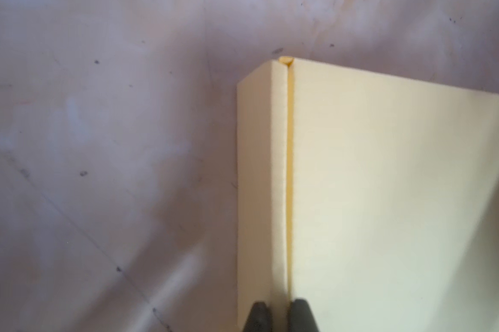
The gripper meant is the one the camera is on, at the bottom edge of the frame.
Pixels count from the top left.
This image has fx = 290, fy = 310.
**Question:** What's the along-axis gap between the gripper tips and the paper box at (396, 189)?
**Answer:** 1.5 inches

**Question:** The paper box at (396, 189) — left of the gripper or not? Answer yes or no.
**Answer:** no

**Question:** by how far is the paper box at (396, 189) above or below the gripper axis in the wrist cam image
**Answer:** 0.9 inches up

